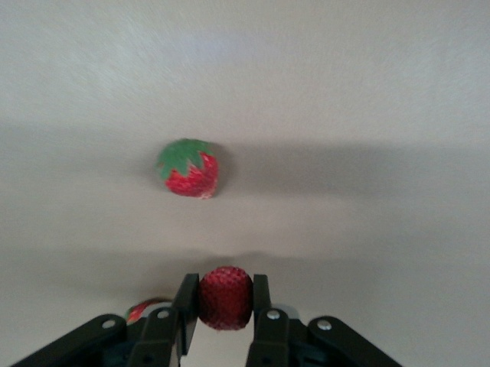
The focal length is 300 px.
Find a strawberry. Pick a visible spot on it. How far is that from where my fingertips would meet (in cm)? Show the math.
Where the fingertips would meet: pixel (227, 292), depth ~ 16.4 cm
Strawberry: pixel (225, 292), depth ~ 14.5 cm
Forward = object depth - fingertip depth = 14.5 - 16.4 = -1.9 cm
Right of the fingertips ~ 0.0 cm
Down from the fingertips ~ -0.7 cm
Total distance = sqrt(forward**2 + right**2 + down**2) = sqrt((-1.9)**2 + 0.0**2 + (-0.7)**2) = 2.0 cm
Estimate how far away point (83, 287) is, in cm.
19.0
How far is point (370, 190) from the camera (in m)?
0.178
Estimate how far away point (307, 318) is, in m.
0.201
